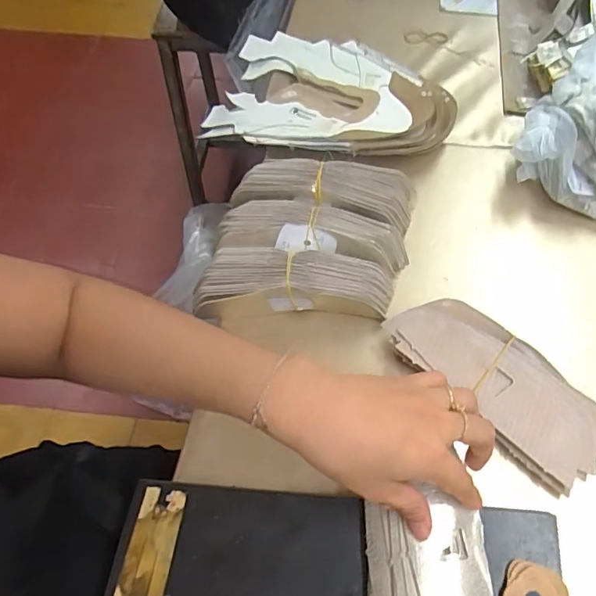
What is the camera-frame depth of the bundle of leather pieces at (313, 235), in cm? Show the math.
Opposite edges: (221, 221), (406, 251)
True size across the view ≈ 17.7 cm
Size in pixels = √((406 - 221)² + (251 - 221)²) = 187 px
Focal length ≈ 490 px
Depth = focal length × true size / size in pixels = 490 × 17.7 / 187 = 46.4 cm
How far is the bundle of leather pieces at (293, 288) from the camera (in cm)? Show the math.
Opposite edges: (197, 284), (394, 284)
True size across the view ≈ 17.7 cm
Size in pixels = 394 - 197 = 197 px
Depth = focal length × true size / size in pixels = 490 × 17.7 / 197 = 44.0 cm
